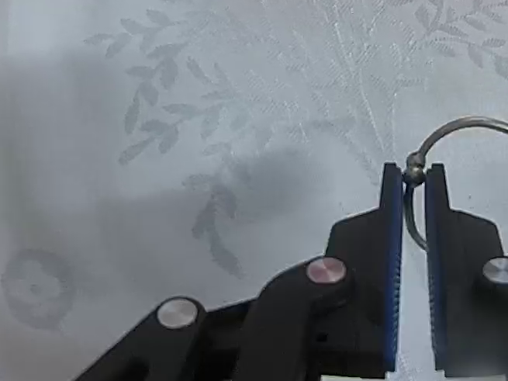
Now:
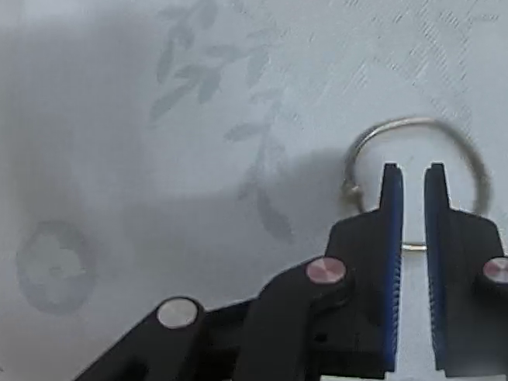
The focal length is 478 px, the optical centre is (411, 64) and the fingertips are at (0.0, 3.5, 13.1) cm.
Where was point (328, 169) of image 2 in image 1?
[271, 215]
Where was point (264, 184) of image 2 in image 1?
[215, 225]
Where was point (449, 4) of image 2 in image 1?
[379, 69]
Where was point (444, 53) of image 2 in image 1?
[372, 112]
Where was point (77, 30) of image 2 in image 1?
[58, 74]
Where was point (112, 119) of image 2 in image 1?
[87, 162]
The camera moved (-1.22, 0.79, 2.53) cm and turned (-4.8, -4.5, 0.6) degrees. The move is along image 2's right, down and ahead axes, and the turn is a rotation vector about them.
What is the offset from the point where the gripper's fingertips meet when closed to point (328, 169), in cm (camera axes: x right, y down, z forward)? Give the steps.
In image 1: (271, 215)
Lens distortion: too large to triangulate
Depth ≈ 14.7 cm
Right of the camera = (x − centre x) × depth / focal length = (328 − 411) × 14.7 / 478 = -2.6 cm
Down from the camera = (y − centre y) × depth / focal length = (169 − 64) × 14.7 / 478 = 3.2 cm
Offset = (right, down, depth) − fingertips = (-2.6, 3.2, 14.7) − (0.0, 3.5, 13.1) = (-2.6, -0.3, 1.6) cm
Between the fingers? no
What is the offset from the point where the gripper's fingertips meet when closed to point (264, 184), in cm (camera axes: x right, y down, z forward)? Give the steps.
In image 1: (215, 225)
Lens distortion: too large to triangulate
Depth ≈ 14.0 cm
Right of the camera ≈ -4.6 cm
Down from the camera ≈ 3.7 cm
Offset = (right, down, depth) − fingertips = (-4.6, 3.7, 14.0) − (0.0, 3.5, 13.1) = (-4.6, 0.2, 0.9) cm
Between the fingers? maybe
